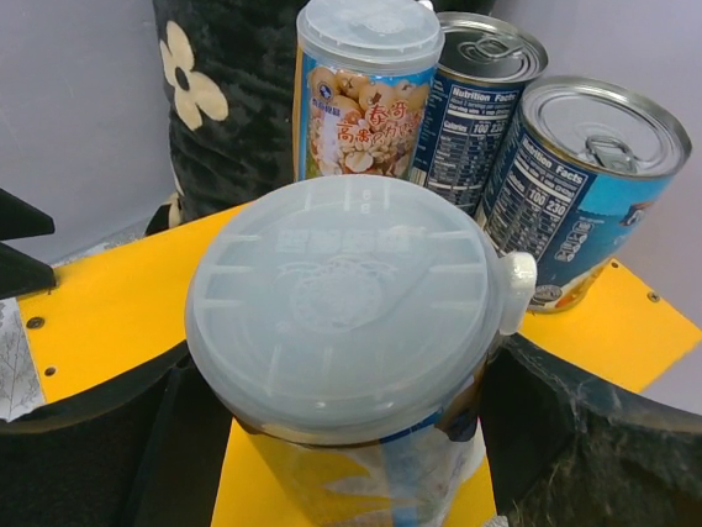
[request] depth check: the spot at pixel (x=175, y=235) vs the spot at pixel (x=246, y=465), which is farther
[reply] the spot at pixel (x=175, y=235)
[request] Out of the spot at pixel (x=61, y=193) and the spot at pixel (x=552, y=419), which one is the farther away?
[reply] the spot at pixel (x=61, y=193)
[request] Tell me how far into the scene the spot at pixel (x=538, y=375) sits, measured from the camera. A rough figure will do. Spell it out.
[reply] nine centimetres
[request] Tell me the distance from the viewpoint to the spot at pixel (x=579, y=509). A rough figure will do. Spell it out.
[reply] eight centimetres
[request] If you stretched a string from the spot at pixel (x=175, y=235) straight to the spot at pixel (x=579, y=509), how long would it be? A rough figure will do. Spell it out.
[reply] twenty-eight centimetres
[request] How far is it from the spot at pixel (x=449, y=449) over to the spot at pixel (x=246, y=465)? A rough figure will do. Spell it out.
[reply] fourteen centimetres
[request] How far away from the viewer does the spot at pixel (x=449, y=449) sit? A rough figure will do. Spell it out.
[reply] eleven centimetres
